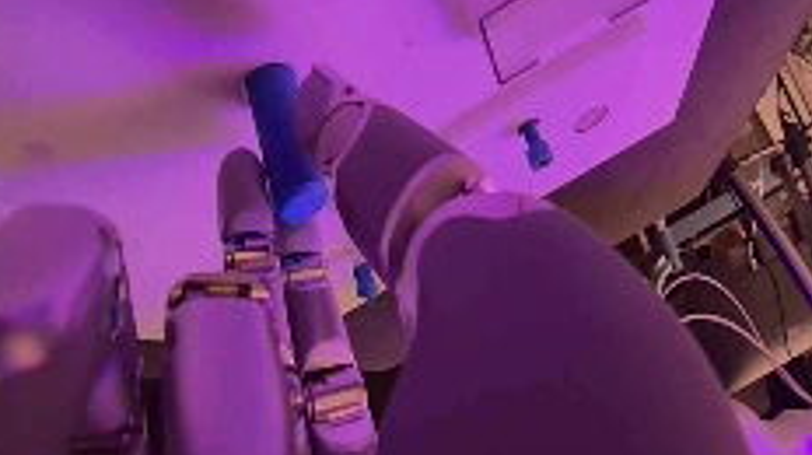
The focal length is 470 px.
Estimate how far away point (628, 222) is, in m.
0.598
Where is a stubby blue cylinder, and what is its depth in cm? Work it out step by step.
Position in the image: (299, 187)
Opposite edges: (268, 63), (306, 220)
Span in pixels = sqrt((306 - 268)^2 + (220 - 63)^2) = 162 px
Actual span ≈ 4.3 cm
Distance from the camera = focal length * actual span / span in pixels = 470 * 4.3 / 162 = 12.5 cm
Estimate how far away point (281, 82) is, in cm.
13.5
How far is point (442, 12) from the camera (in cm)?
15.6
